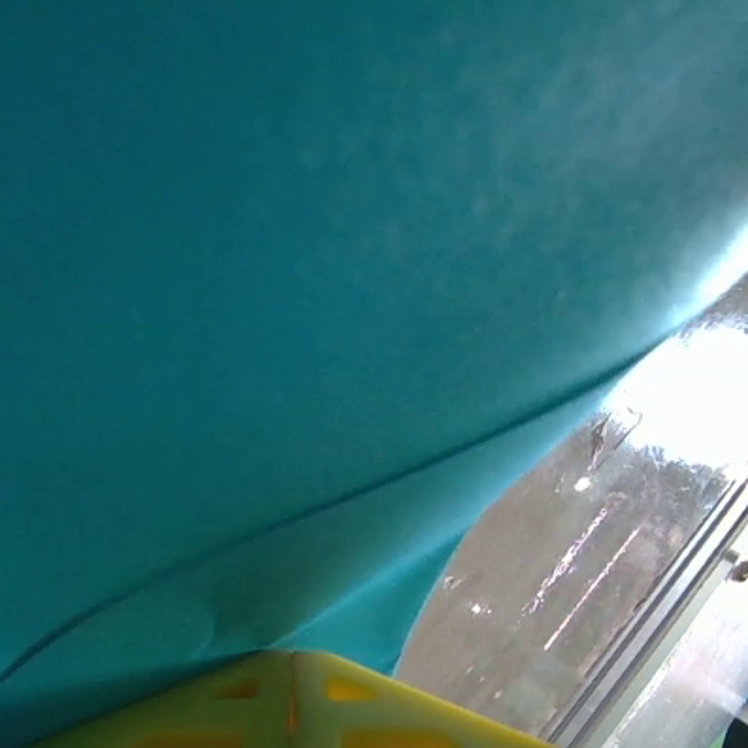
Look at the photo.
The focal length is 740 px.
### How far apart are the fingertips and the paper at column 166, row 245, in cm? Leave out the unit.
6

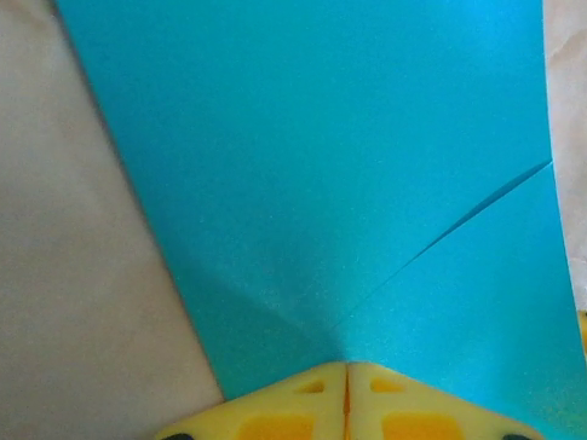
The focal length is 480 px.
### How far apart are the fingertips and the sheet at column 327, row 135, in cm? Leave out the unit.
5

